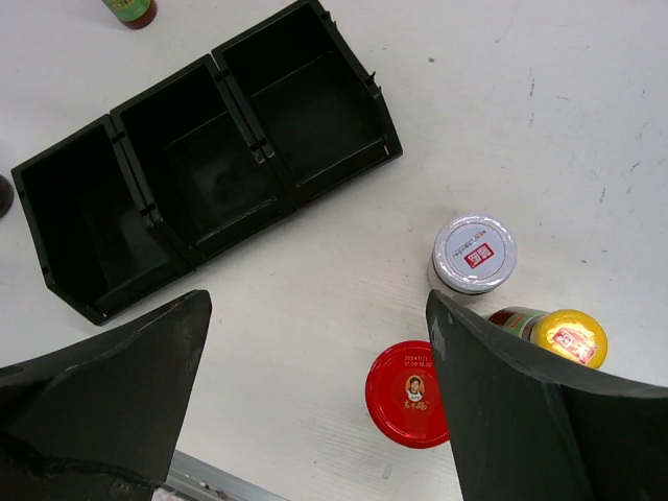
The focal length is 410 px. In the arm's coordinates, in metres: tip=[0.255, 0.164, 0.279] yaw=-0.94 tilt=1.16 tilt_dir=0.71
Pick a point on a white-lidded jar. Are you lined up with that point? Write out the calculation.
White-lidded jar: pixel (472, 256)
Spot straight below the gripper: (376, 342)
Gap right in the picture ≈ 0.081 m
Gap up in the picture ≈ 0.058 m
Picture right, in the arm's axes = (cos(yaw), sin(yaw)) = (cos(-0.94), sin(-0.94)) = (0.590, -0.808)
Picture up, in the arm's axes = (-sin(yaw), cos(yaw)) = (0.808, 0.590)
Move = gap right × picture right + gap up × picture up = 0.081 × (0.590, -0.808) + 0.058 × (0.808, 0.590) = (0.095, -0.031) m
Goal = tip + move = (0.255, 0.164) + (0.095, -0.031) = (0.350, 0.133) m
Length of the move = √(0.095² + (-0.031)²) = 0.100 m
Lined up (within 0.02 m)? 0.100 ≥ 0.02, so no
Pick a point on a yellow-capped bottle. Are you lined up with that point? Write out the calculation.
Yellow-capped bottle: pixel (569, 336)
Spot straight below the gripper: (376, 342)
Gap right in the picture ≈ 0.109 m
Gap up in the picture ≈ -0.008 m
Picture right, in the arm's axes = (cos(yaw), sin(yaw)) = (cos(-0.94), sin(-0.94)) = (0.590, -0.808)
Picture up, in the arm's axes = (-sin(yaw), cos(yaw)) = (0.808, 0.590)
Move = gap right × picture right + gap up × picture up = 0.109 × (0.590, -0.808) + (-0.008) × (0.808, 0.590) = (0.058, -0.093) m
Goal = tip + move = (0.255, 0.164) + (0.058, -0.093) = (0.313, 0.071) m
Length of the move = √(0.058² + (-0.093)²) = 0.110 m
Lined up (within 0.02 m)? 0.110 ≥ 0.02, so no
